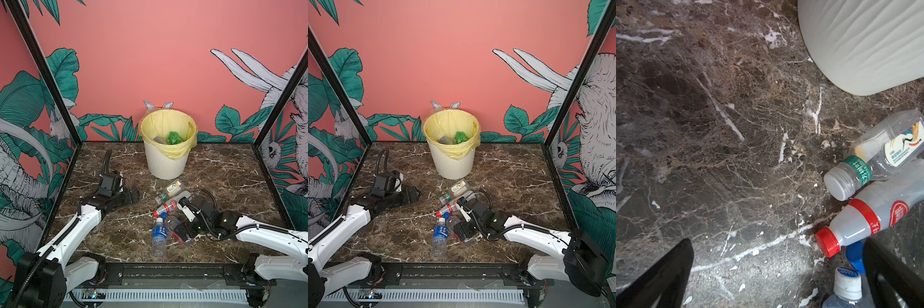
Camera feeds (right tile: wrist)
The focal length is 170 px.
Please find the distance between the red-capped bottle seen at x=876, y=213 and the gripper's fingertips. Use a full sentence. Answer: Measured at the fingertips, my distance to the red-capped bottle seen at x=876, y=213 is 7.2 inches.
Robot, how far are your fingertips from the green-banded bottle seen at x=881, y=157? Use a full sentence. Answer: The Euclidean distance from the gripper fingertips to the green-banded bottle seen at x=881, y=157 is 7.6 inches.
